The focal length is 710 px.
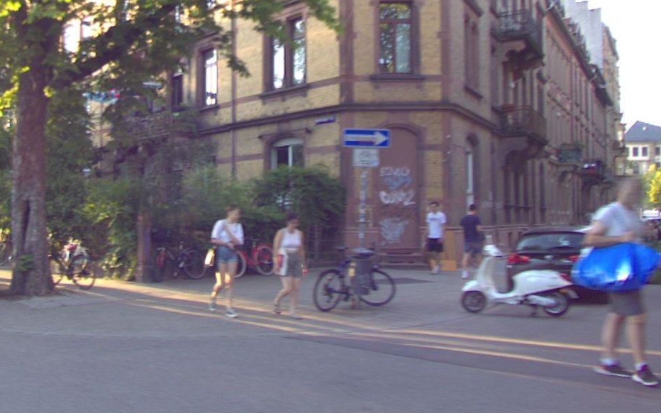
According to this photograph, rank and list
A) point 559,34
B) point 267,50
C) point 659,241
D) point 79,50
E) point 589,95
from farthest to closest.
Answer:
point 589,95, point 559,34, point 267,50, point 79,50, point 659,241

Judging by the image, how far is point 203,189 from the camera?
17.9 metres

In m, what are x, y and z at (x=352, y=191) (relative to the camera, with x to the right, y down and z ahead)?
(0.58, -0.40, 20.61)

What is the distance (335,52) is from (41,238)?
35.5 feet

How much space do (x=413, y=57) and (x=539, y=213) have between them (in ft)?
53.8

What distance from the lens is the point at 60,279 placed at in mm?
16921

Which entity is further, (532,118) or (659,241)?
(532,118)

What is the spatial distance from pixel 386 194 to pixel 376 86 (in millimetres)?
3019

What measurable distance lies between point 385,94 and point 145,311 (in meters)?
11.5

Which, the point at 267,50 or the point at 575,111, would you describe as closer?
the point at 267,50

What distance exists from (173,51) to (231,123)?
27.8 feet

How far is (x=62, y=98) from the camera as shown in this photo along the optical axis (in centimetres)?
1214

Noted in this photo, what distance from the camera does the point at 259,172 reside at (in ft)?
76.0

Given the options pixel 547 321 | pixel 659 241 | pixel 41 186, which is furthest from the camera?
pixel 41 186

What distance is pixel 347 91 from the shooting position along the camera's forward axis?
2071cm

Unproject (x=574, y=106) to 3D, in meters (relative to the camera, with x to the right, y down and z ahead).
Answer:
(15.58, -6.42, 50.31)

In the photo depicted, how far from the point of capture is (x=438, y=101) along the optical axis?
21.2 metres

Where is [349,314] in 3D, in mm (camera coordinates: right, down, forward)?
(264, 1680, 11650)

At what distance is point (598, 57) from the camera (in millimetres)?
73853

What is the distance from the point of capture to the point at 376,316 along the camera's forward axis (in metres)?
11.7

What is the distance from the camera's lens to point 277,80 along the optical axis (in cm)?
2365

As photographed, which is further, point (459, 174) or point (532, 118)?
point (532, 118)

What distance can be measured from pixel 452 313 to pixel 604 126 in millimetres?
66170
